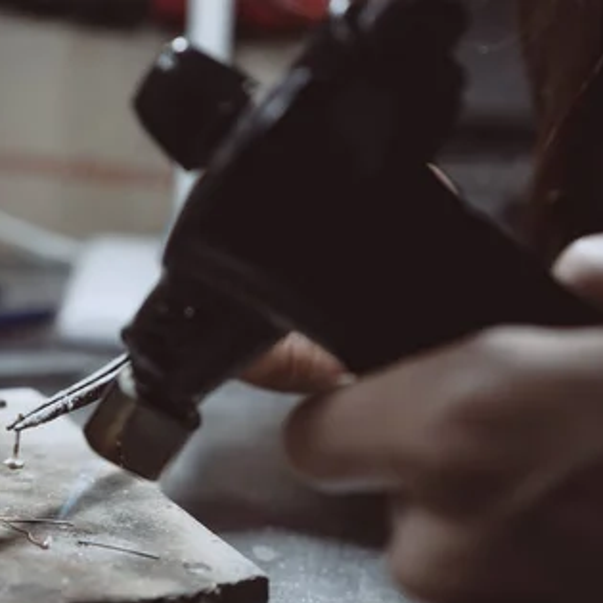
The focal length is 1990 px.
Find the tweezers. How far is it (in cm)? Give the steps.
Pixel: (71, 397)
Endpoints: (6, 429), (127, 362)
Apparent size = sqrt((127 - 6)**2 + (429 - 362)**2) = 138 px
Actual size ~ 3.9 cm
Depth = focal length * actual size / apparent size = 1990 * 3.9 / 138 = 56.2 cm
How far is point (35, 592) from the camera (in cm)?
48.9
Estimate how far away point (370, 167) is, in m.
0.445
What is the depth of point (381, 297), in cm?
45.6
